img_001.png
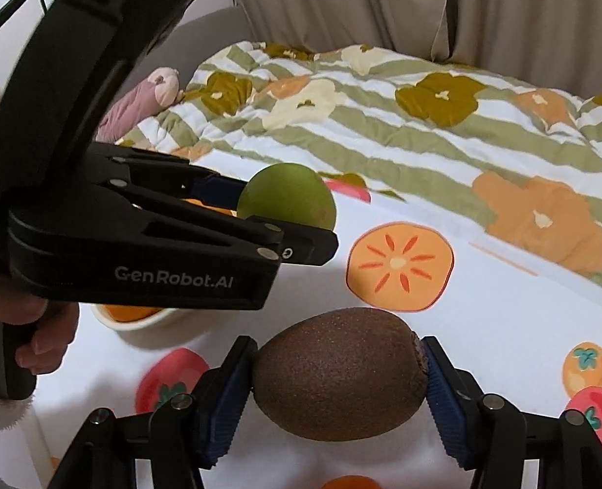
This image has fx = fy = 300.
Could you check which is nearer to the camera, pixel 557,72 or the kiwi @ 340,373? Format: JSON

{"result": "kiwi @ 340,373"}

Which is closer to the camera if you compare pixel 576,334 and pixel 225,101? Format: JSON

{"result": "pixel 576,334"}

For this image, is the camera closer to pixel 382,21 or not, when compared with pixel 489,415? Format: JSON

{"result": false}

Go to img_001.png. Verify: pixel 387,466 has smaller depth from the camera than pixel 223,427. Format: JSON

{"result": false}

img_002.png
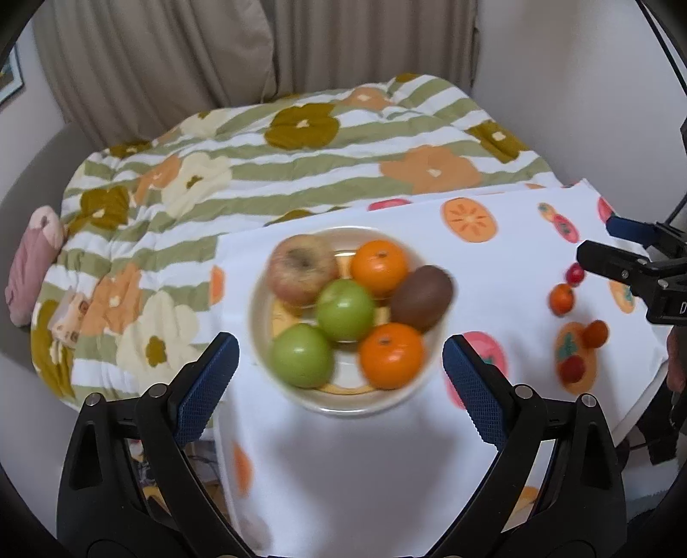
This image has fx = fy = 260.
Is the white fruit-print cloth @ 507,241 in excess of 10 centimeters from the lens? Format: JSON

{"result": true}

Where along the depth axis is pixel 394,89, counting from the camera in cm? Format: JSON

{"result_cm": 97.1}

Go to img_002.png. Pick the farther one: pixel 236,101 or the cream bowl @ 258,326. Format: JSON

{"result": "pixel 236,101"}

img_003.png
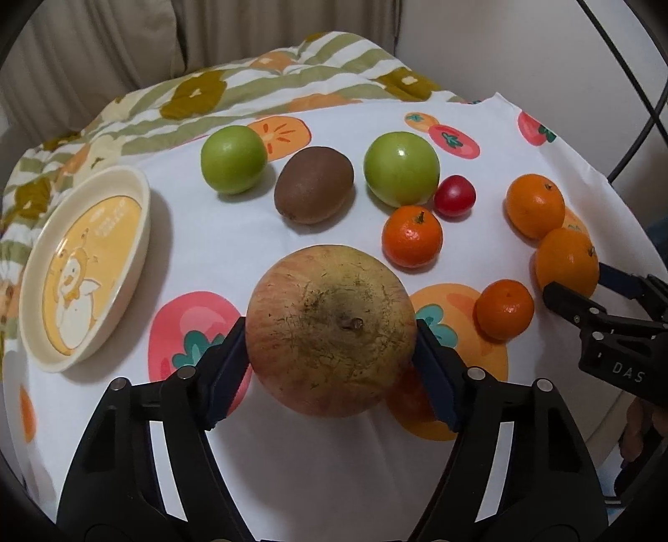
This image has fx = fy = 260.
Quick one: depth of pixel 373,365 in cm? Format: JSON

{"result_cm": 8.0}

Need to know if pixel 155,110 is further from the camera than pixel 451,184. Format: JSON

{"result": true}

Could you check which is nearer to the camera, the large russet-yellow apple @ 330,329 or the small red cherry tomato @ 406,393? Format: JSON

{"result": "large russet-yellow apple"}

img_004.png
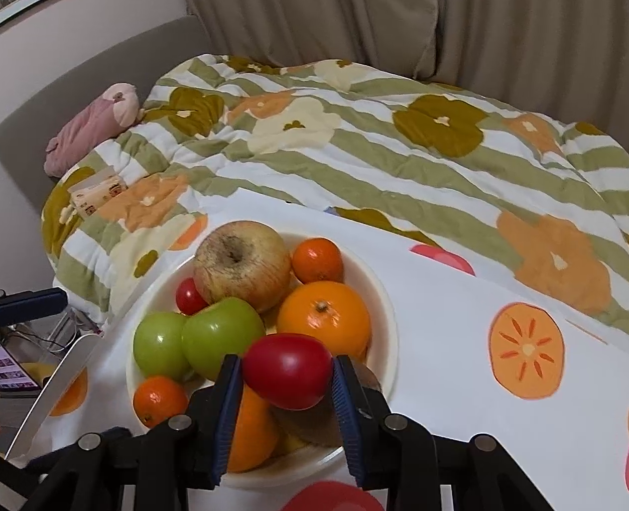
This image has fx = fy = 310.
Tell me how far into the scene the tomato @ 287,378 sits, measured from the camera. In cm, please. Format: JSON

{"result_cm": 10.1}

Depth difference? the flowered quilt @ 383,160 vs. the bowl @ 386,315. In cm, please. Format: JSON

{"result_cm": 46.6}

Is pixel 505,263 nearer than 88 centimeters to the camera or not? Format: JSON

{"result": true}

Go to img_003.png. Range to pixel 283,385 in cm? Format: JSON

{"result_cm": 7.9}

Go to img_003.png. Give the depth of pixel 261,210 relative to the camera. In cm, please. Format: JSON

{"result_cm": 18.4}

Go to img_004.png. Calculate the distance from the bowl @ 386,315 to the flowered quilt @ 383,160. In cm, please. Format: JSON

{"result_cm": 54.3}

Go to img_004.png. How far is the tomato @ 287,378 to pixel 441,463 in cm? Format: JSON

{"result_cm": 6.0}

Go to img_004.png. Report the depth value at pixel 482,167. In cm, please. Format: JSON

{"result_cm": 60.5}

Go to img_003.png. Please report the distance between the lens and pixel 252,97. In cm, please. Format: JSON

{"result_cm": 59.6}

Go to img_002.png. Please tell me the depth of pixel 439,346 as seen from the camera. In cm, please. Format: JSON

{"result_cm": 21.5}

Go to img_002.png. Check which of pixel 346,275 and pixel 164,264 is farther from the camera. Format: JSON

{"result": "pixel 164,264"}

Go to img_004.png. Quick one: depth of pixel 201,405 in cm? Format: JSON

{"result_cm": 8.2}

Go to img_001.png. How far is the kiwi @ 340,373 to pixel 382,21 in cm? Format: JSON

{"result_cm": 133.6}

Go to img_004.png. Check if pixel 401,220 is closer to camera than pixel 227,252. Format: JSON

{"result": false}

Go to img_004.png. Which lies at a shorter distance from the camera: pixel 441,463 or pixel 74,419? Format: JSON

{"result": "pixel 441,463"}

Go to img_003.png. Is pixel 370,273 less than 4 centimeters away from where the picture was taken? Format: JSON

{"result": false}

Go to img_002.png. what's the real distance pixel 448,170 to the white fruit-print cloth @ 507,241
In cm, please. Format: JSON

{"result_cm": 41.8}

